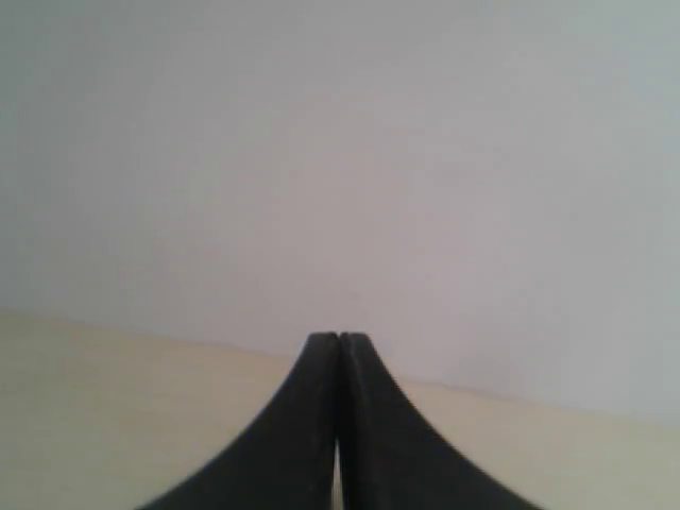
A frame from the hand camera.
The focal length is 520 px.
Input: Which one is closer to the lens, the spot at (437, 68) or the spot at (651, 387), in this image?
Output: the spot at (437, 68)
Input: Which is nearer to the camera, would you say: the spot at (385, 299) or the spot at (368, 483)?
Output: the spot at (368, 483)
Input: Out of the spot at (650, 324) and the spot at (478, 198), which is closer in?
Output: the spot at (478, 198)
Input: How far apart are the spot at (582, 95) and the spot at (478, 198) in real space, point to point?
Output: 0.153 m
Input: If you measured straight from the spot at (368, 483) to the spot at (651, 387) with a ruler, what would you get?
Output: 0.890 m
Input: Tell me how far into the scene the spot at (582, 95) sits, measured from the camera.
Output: 0.563 m
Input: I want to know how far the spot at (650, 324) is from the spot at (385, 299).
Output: 0.378 m
